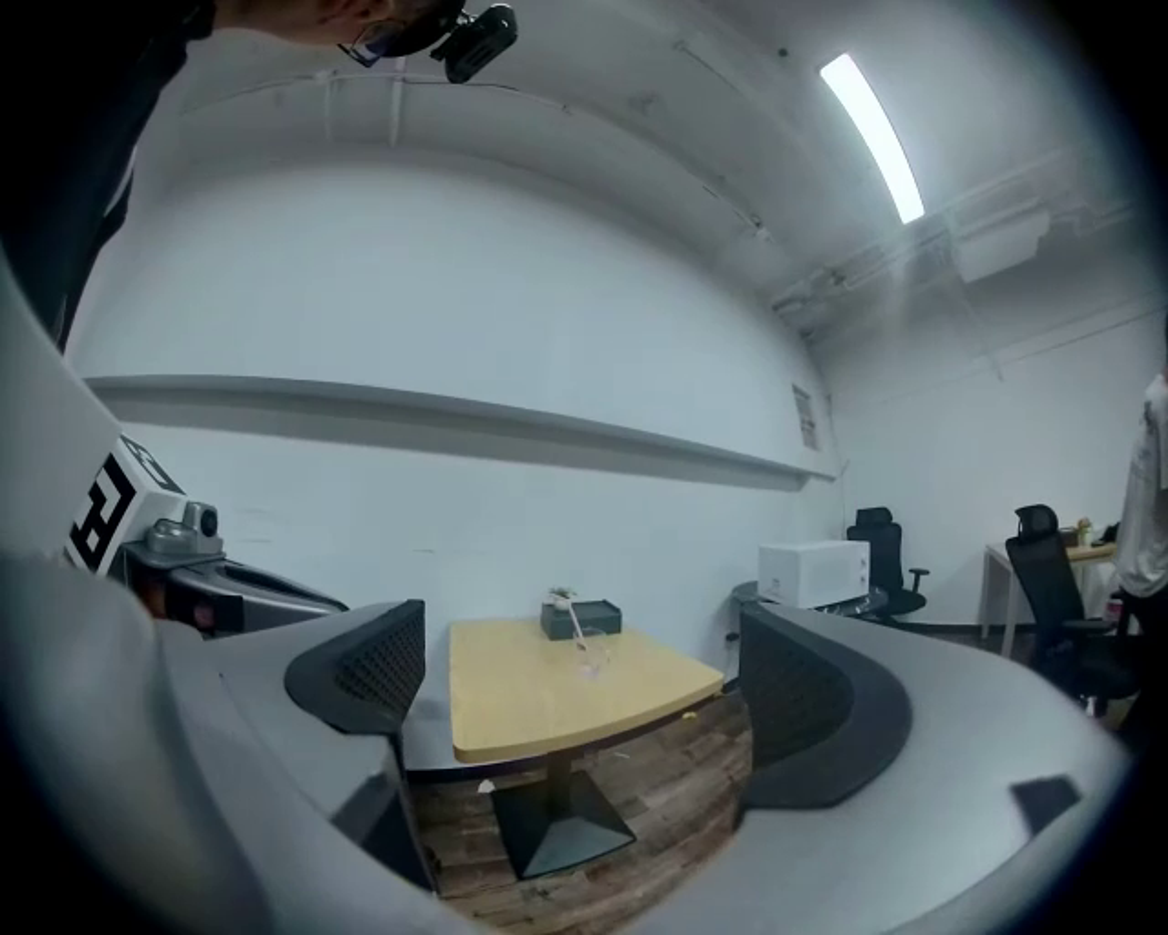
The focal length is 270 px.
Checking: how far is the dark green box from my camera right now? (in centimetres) Roughly 83.6 centimetres.
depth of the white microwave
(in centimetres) Roughly 85.9 centimetres.
